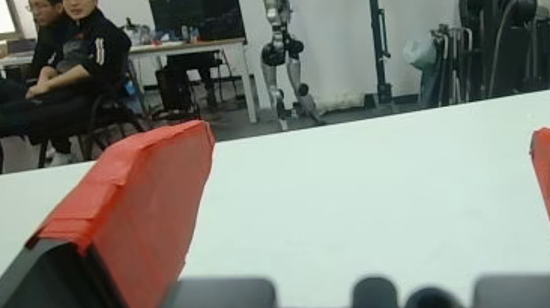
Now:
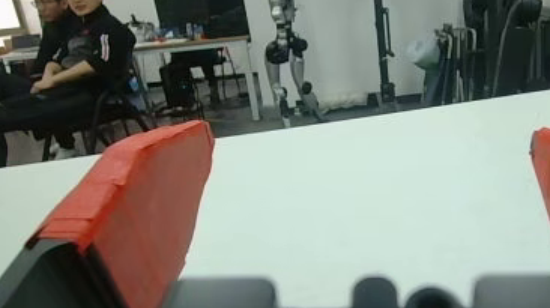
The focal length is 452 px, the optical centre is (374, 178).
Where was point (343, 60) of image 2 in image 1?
[339, 62]
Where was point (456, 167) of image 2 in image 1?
[453, 168]
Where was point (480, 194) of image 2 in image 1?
[477, 195]
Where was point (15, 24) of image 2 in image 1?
[10, 29]
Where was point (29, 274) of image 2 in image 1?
on the gripper
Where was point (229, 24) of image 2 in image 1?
[224, 27]
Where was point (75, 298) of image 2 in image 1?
on the gripper
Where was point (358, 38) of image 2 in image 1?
[354, 39]
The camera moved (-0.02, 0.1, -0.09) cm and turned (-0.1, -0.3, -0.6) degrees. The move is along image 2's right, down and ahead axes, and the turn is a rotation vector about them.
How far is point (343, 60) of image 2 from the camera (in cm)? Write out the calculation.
In image 1: (339, 62)
Lens distortion: small
Corrected for the turn = (339, 62) rotated by (0.1, 0.3, 0.6) degrees = (343, 61)
Shift in y = 61 − 60 = 1 px, too small to triangulate
Estimated depth ≈ 307.1 cm
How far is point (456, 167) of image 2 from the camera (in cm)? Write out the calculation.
In image 1: (453, 168)
Lens distortion: small
Corrected for the turn = (453, 168) rotated by (0.1, 0.3, 0.6) degrees = (456, 168)
Shift in y = 168 − 167 = 1 px, too small to triangulate
Estimated depth ≈ 43.6 cm
